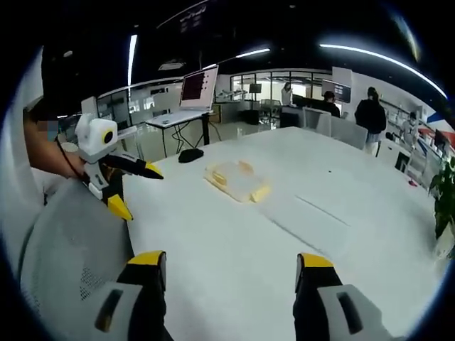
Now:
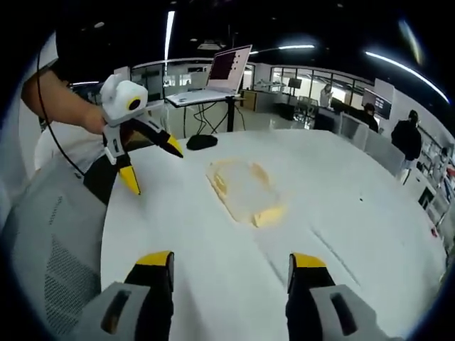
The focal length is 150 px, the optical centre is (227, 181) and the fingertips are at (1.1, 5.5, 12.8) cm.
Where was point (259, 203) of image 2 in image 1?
[252, 187]
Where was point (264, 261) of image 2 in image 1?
[268, 222]
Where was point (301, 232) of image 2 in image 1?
[289, 199]
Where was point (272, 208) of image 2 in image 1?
[262, 187]
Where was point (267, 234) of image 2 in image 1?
[265, 205]
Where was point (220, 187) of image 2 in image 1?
[220, 181]
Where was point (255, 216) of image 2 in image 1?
[253, 195]
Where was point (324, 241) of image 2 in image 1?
[308, 201]
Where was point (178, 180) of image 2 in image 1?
[177, 189]
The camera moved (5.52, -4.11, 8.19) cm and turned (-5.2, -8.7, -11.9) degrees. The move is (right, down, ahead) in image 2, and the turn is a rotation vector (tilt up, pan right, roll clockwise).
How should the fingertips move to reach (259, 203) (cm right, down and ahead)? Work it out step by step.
In image 1: (252, 187)
Lens distortion: small
Corrected for the turn = (252, 187) rotated by (5.2, 8.7, 11.9) degrees = (276, 181)
Parallax in y = 181 - 203 = -22 px
Pixels from centre = 181 - 181 = 0 px
Depth = (focal length * move down - pixels from centre * move ahead) / parallax = (150 * (-4.11) - 0 * 8.19) / (-22) = (-616.5 - 0) / (-22) = -616.5 / (-22) = 28.0 cm
Right of the camera: about 6.1 cm
Down from the camera: about 4.2 cm
Offset = (right, down, depth) - fingertips = (6.1, 4.2, 28.0) - (1.1, 5.5, 12.8) = (5.0, -1.3, 15.2) cm
Between the fingers? no
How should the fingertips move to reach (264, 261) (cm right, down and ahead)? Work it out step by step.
In image 1: (268, 222)
Lens distortion: too large to triangulate
Estimated depth: about 18.7 cm
Right of the camera: about 5.2 cm
Down from the camera: about 11.4 cm
Offset = (right, down, depth) - fingertips = (5.2, 11.4, 18.7) - (1.1, 5.5, 12.8) = (4.1, 5.9, 5.9) cm
Between the fingers? no
